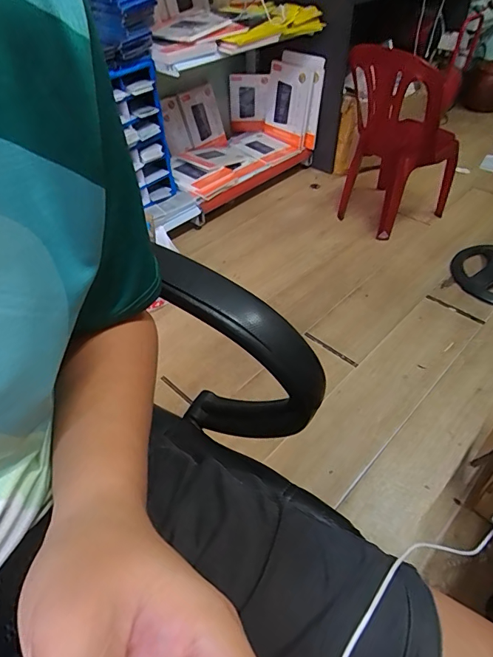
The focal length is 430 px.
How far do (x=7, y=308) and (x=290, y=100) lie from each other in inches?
78.46

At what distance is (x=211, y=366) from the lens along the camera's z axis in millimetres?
1220

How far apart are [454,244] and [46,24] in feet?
4.71

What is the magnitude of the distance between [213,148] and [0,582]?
6.270 feet

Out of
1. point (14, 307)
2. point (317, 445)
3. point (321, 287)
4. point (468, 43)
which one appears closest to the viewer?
point (14, 307)

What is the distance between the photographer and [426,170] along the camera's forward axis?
64.48 inches

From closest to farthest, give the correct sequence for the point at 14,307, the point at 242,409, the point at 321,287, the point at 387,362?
the point at 14,307, the point at 242,409, the point at 387,362, the point at 321,287

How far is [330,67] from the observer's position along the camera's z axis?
1717 millimetres

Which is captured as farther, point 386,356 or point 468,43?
point 468,43

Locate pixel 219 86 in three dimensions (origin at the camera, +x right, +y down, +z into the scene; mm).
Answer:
(-131, -1162, 2012)

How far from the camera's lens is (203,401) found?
0.57m

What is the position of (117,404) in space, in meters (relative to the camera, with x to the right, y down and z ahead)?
(-0.088, 0.051, 0.289)

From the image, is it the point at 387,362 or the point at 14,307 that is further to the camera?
the point at 387,362

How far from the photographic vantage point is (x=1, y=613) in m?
0.23

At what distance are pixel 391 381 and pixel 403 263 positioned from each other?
1.588 feet

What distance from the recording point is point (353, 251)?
157.6cm

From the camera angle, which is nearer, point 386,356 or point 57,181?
point 57,181

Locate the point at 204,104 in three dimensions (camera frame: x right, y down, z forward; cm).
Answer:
(-18.8, -100.3, 188.0)

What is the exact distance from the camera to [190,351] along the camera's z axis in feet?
4.02

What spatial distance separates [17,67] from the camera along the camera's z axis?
0.17 meters

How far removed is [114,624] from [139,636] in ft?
0.04

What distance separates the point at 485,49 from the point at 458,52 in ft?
0.85

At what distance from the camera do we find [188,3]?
61.41 inches
